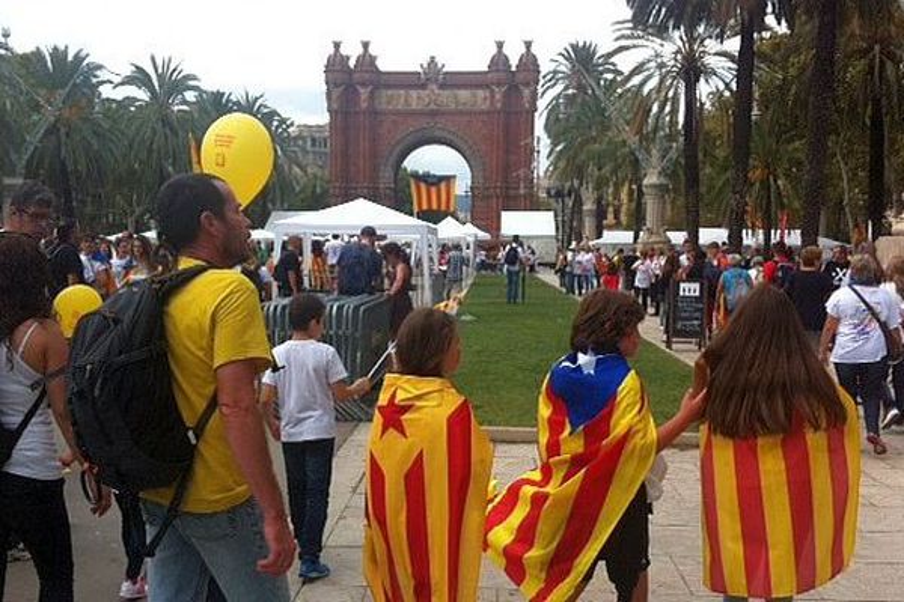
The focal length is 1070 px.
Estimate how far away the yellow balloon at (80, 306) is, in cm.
608.2
